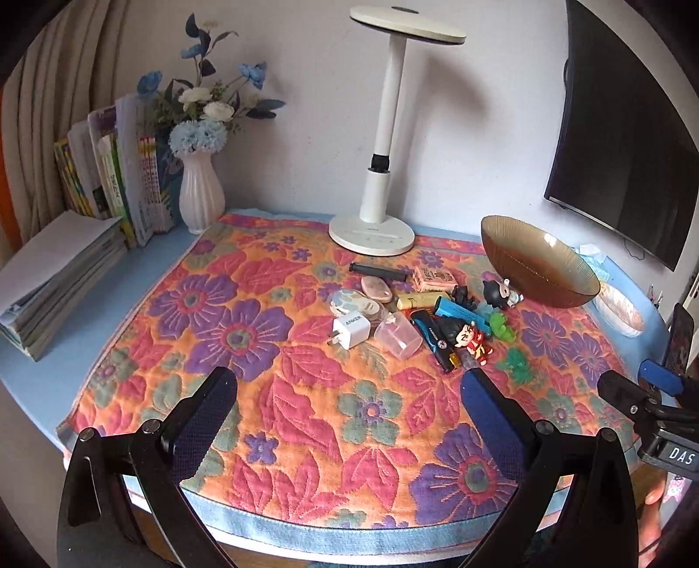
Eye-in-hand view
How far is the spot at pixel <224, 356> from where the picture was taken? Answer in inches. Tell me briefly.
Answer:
Estimated at 9.4 inches.
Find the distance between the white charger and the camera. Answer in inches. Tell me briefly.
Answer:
10.4 inches from the camera.
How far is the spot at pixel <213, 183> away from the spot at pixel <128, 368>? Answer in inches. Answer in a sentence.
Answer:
It comes to 14.2 inches.
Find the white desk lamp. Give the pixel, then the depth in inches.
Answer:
<371, 232>, 18.4 inches
